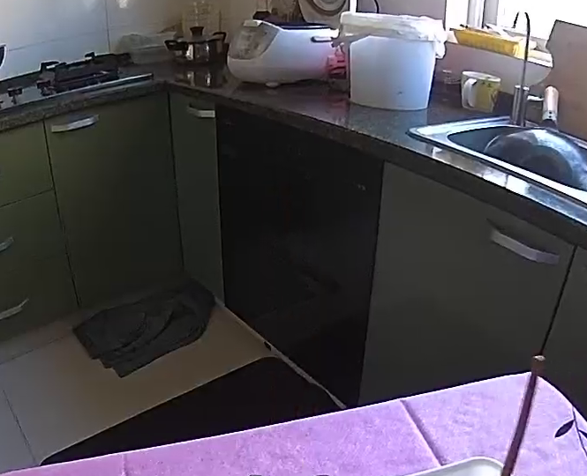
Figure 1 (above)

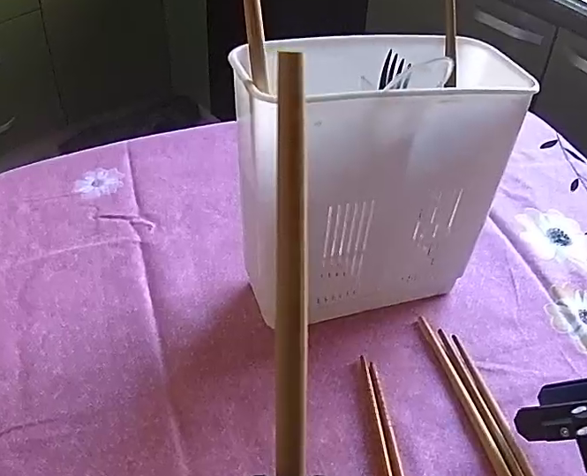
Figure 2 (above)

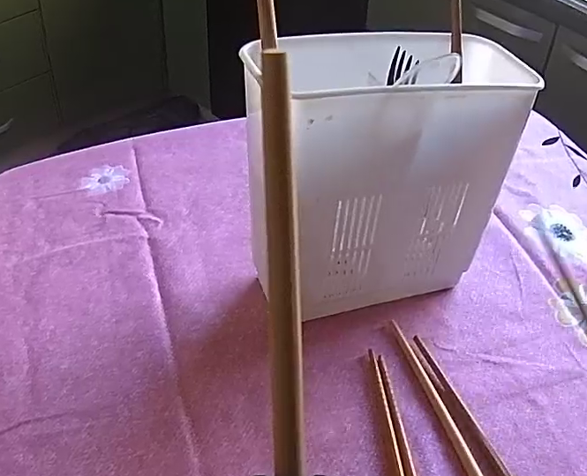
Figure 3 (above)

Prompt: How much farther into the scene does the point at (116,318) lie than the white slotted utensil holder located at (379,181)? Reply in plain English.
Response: The point at (116,318) is farther by 0.06 m.

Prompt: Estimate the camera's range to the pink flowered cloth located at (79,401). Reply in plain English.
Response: Its depth is about 0.28 m.

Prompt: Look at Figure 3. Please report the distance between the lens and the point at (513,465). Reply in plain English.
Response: It's 0.26 m away.

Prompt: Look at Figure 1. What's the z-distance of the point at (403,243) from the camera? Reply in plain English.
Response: 1.02 m, roughly.

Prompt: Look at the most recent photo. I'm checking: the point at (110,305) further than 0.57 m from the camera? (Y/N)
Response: N.

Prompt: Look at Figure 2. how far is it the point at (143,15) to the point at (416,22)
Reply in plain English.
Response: Estimated: 1.05 m.

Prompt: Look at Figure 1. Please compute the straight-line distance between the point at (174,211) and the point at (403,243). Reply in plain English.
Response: roughly 1.00 m

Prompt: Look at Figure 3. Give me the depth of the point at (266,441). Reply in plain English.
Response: 0.27 m or so.

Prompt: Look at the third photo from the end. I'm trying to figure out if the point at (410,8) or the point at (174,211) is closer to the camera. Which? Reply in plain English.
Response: The closer one is the point at (410,8).

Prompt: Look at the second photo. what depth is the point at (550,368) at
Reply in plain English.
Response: The point at (550,368) sits about 0.31 m away.

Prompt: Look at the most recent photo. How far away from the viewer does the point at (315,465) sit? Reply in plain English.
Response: Roughly 0.26 m.

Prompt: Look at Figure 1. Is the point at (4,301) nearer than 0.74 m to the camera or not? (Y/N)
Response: N.

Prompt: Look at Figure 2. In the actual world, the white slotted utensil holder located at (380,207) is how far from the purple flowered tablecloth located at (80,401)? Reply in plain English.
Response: Roughly 0.19 m.

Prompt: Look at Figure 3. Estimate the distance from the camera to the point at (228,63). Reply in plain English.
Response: I'd estimate 1.55 m.

